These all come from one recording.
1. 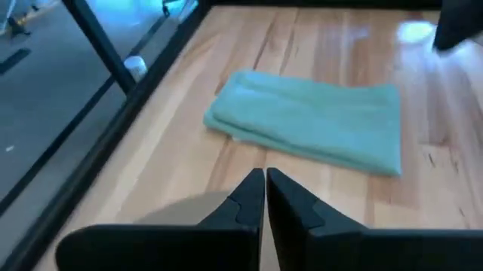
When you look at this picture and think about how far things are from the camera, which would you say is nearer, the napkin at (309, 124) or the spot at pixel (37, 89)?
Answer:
napkin at (309, 124)
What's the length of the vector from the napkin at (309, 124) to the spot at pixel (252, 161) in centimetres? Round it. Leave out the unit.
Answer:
9
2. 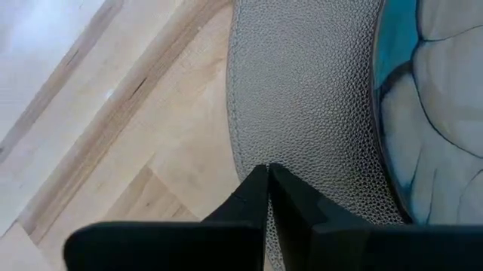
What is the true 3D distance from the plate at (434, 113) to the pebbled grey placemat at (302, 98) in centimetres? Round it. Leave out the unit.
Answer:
5
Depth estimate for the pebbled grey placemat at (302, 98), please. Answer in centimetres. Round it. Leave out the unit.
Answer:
11
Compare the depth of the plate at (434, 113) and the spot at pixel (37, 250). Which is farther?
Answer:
spot at pixel (37, 250)
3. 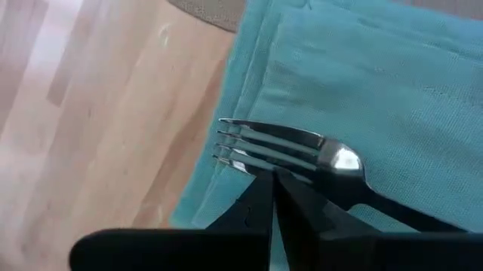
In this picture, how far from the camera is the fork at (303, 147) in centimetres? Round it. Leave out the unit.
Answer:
11
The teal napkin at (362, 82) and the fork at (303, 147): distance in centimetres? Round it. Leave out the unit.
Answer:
4
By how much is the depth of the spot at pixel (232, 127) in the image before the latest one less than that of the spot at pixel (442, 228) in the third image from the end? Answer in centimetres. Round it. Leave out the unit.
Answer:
11
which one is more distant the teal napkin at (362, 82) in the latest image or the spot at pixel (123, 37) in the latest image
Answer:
spot at pixel (123, 37) in the latest image
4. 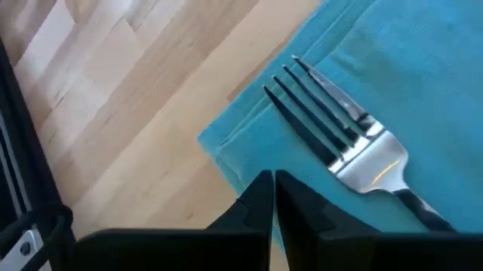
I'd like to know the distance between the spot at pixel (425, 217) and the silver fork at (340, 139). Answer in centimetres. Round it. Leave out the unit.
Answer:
5
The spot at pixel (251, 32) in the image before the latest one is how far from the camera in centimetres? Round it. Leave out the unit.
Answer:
12
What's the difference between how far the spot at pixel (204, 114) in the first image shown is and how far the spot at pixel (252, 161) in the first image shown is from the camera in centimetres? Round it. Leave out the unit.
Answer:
6
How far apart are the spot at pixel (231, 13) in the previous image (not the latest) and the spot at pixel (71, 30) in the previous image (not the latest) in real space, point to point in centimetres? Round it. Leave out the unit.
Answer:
11
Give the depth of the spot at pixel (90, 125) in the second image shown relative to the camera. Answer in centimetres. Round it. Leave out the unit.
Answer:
14
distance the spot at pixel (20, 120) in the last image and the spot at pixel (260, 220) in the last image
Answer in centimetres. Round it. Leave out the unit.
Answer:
27
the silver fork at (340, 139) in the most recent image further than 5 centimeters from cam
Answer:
yes
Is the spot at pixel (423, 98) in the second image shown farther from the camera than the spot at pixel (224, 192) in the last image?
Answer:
no
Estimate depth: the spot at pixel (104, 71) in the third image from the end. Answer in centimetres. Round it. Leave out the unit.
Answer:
14
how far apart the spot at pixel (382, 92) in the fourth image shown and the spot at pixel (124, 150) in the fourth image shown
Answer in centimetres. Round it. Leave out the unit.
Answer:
17
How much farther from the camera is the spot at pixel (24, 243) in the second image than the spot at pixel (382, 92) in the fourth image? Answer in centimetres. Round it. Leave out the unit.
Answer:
3
